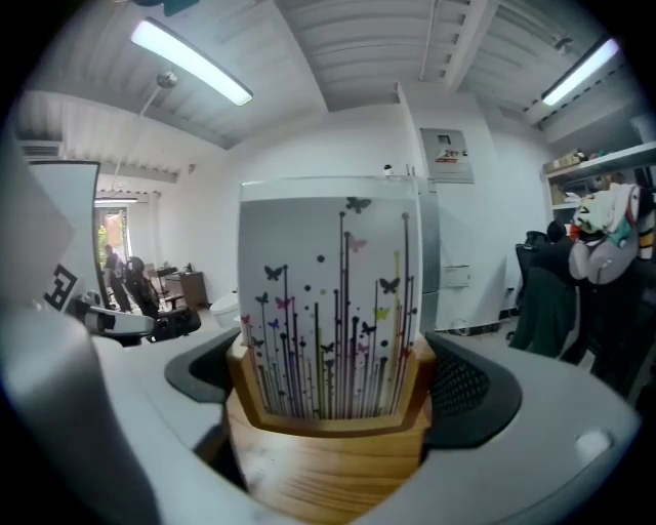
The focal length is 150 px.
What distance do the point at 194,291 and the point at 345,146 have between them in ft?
11.346

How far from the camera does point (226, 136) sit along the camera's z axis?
66.36 inches

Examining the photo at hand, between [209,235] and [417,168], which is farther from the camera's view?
[209,235]

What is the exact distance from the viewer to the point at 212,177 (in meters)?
2.015

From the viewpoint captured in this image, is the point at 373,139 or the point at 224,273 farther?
the point at 224,273

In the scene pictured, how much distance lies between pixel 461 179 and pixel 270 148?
222.8 cm

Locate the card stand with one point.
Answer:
(328, 425)

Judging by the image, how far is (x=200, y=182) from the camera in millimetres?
2108

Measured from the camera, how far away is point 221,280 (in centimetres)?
223.7

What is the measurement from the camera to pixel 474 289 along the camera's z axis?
120.0 cm

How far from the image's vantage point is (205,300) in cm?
254.1

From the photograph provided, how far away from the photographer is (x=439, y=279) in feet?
3.289

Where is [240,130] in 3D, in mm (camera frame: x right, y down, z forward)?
(-1278, -1830, 1641)

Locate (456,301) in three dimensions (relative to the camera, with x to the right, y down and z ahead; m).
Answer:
(1.248, 0.421, 1.258)

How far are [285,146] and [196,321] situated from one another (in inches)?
87.54

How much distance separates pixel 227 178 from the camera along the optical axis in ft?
6.357

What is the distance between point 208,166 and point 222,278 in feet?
6.365

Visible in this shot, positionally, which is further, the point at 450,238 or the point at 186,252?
the point at 186,252
